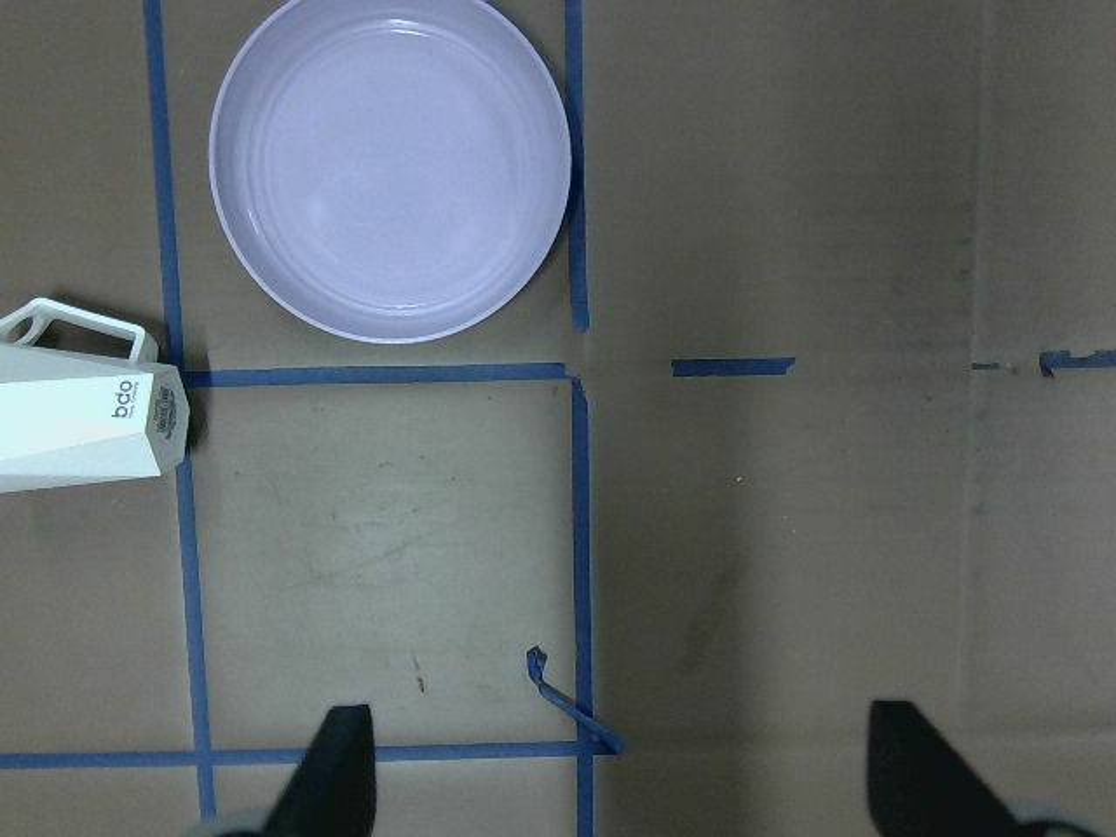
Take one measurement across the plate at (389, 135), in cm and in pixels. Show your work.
True span ≈ 19.9 cm
Edges: (210, 171), (569, 171)
Span in the image = 569 - 210 = 359 px
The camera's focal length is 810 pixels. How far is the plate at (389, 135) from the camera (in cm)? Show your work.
Depth = focal length * true span / span in the image = 810 * 19.9 / 359 = 44.9 cm
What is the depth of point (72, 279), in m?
0.474
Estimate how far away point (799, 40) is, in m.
0.466
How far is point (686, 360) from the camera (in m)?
0.486
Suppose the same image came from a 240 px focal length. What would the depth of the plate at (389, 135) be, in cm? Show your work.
Depth = focal length * true span / span in the image = 240 * 19.9 / 359 = 13.3 cm
